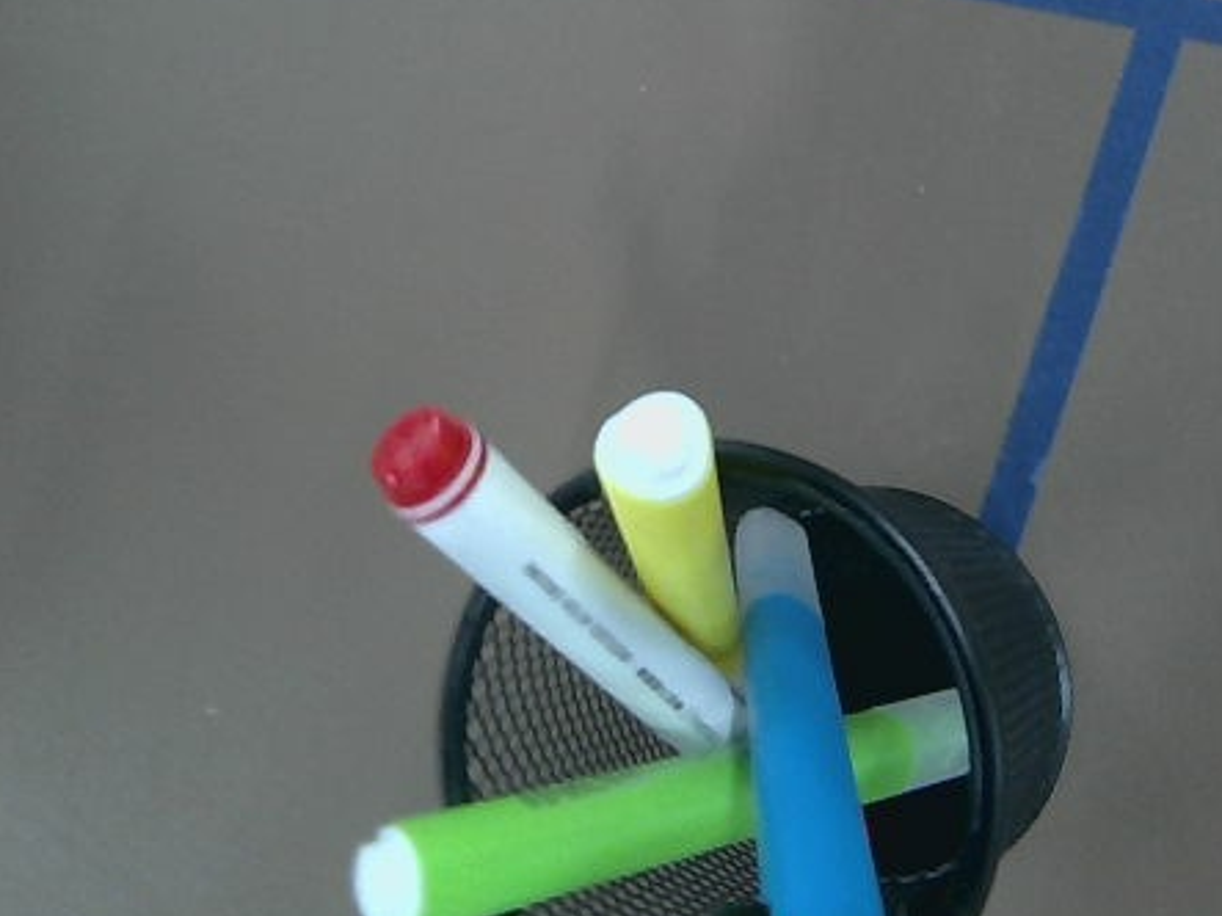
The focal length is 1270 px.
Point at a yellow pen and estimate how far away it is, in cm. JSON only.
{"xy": [655, 448], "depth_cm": 17.5}
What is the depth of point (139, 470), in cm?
36.7
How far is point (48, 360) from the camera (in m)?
0.389
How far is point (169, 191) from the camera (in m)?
0.381
